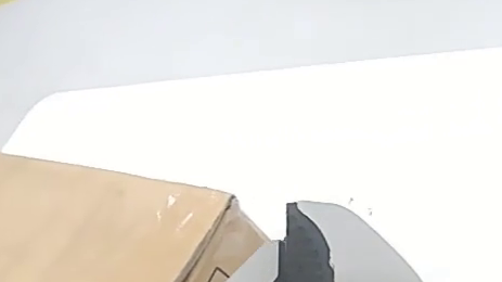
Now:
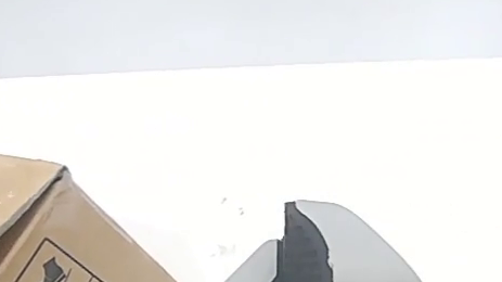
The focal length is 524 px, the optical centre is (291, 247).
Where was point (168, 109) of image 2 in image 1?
[290, 112]
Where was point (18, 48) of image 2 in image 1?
[127, 50]
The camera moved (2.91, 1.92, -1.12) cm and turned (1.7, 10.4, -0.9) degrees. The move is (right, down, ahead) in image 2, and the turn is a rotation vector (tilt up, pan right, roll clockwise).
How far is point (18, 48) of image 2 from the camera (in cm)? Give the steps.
Match in image 1: (127, 50)
Lens distortion: small
With the camera's turn undone = (127, 50) rotated by (-1.7, -10.4, 0.9) degrees = (21, 50)
Shift in x = 21 − 18 = 3 px, too small to triangulate
Depth ≈ 206.4 cm
